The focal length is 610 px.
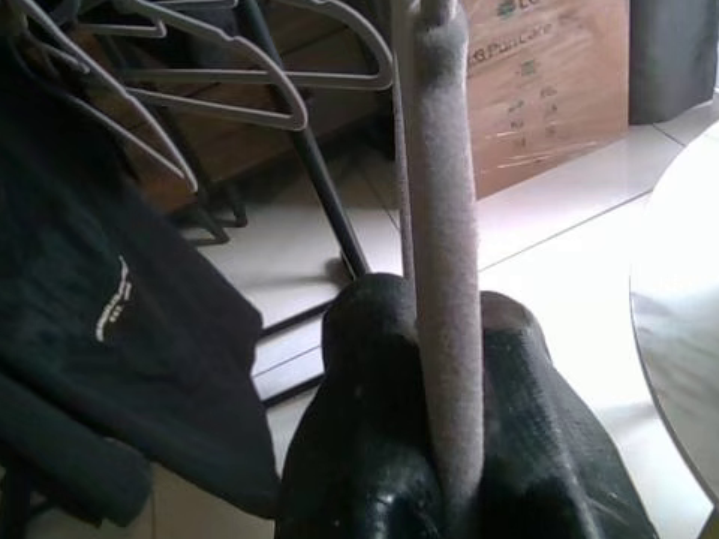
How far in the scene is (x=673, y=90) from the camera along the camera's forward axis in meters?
1.063

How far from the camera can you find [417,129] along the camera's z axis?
58mm

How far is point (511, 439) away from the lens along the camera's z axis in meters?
0.062

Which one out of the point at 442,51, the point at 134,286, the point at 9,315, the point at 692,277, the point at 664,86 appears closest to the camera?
the point at 442,51

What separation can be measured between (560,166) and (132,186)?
77.4cm

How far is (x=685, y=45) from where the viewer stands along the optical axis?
1.013 meters

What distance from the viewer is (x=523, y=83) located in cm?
97.8

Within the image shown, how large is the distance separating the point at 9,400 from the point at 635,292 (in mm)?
475

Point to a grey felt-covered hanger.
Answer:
[439, 193]

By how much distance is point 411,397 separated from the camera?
65 millimetres

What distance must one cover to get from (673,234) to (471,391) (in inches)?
15.65

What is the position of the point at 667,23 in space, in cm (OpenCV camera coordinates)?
(52.0, -41.7, 97.8)

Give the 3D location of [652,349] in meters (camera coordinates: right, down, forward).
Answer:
(0.172, 0.047, 0.347)

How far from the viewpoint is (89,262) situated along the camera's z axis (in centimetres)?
58.1

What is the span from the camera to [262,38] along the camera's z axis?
0.491 metres

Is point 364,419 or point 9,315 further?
point 9,315

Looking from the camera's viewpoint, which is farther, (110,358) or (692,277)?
(110,358)

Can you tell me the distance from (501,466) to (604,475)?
10 mm
